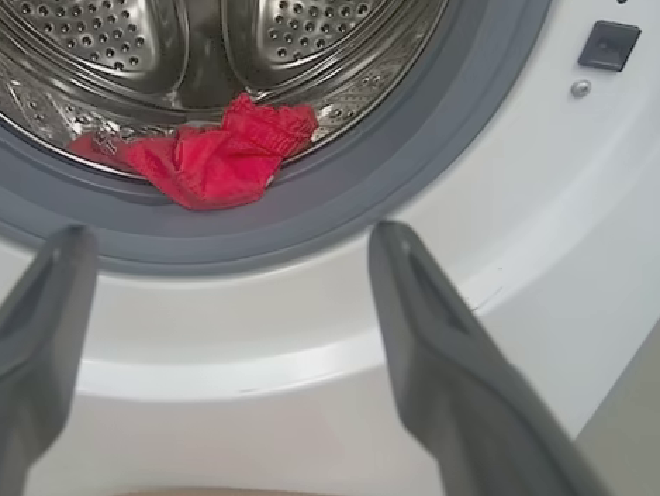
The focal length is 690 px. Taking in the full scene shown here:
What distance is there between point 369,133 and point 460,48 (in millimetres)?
65

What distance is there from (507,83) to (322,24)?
367 millimetres

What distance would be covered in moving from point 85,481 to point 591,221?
0.344m

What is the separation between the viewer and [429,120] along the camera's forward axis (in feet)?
1.103

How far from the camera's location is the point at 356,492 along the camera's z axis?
48.6 centimetres

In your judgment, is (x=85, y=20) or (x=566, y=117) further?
(x=85, y=20)

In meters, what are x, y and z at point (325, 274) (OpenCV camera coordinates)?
(-0.002, 0.015, 0.388)

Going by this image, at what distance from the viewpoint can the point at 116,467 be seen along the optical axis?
0.439 m

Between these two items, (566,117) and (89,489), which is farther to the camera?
(89,489)

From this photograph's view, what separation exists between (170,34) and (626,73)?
44.6 centimetres

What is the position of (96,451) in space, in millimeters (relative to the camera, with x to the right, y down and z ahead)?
(-146, 129, 428)

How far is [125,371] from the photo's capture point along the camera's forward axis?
40.5 centimetres

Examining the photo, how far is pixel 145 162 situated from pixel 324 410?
0.602 feet

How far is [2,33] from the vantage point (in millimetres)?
602

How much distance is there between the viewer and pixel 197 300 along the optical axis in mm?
387

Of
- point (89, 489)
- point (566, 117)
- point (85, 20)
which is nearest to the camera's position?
point (566, 117)

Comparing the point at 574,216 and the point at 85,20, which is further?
the point at 85,20

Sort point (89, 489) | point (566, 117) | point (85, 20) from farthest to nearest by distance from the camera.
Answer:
1. point (85, 20)
2. point (89, 489)
3. point (566, 117)

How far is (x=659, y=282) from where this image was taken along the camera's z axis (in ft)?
1.309

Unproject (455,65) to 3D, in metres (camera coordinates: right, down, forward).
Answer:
(0.059, -0.085, 0.325)

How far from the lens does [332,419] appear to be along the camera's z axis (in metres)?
0.434

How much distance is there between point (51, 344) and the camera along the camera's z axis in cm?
8.2

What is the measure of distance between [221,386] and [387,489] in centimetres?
15.0
